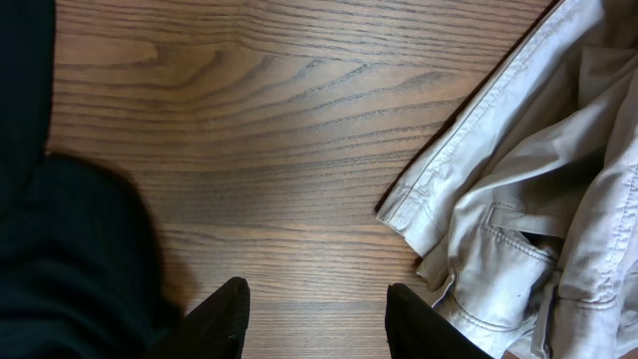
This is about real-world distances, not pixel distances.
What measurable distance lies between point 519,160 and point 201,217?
0.227 m

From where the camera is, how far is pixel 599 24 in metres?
0.222

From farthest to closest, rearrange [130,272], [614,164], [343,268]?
[343,268] → [130,272] → [614,164]

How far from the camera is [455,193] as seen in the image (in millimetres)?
253

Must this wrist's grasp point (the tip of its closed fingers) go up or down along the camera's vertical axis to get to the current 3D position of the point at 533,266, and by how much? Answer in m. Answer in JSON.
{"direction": "down", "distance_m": 0.021}

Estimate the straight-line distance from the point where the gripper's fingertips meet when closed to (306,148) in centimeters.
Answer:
14.6

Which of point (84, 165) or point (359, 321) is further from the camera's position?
point (359, 321)

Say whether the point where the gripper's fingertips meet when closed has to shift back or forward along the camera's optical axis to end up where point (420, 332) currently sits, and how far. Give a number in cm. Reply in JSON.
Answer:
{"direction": "back", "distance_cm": 2.9}

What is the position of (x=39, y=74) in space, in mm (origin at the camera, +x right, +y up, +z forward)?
(-167, 63, 190)

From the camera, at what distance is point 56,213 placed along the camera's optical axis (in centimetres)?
21.3

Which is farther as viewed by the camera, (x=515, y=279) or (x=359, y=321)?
(x=359, y=321)

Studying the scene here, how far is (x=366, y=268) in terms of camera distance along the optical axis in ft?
0.881

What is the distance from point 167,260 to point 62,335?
3.31 inches

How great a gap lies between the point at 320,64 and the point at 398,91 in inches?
2.23

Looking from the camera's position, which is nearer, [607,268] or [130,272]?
[607,268]

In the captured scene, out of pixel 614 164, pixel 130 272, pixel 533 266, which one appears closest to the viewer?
pixel 614 164

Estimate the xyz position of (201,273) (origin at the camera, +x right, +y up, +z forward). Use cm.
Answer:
(-9.3, -7.3, 25.3)

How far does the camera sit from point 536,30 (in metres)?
0.219

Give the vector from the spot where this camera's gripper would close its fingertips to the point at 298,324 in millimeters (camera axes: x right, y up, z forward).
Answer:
(-18, -91, 185)

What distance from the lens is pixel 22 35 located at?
181 millimetres

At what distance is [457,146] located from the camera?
24.1 centimetres

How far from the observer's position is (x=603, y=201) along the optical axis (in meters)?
0.175

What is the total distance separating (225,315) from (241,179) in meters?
0.165

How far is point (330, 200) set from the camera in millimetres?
245

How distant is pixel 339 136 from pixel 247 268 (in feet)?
0.415

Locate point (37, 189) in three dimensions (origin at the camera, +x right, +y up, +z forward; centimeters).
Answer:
(-18.3, -0.6, 20.7)

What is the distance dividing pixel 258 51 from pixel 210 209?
0.116m
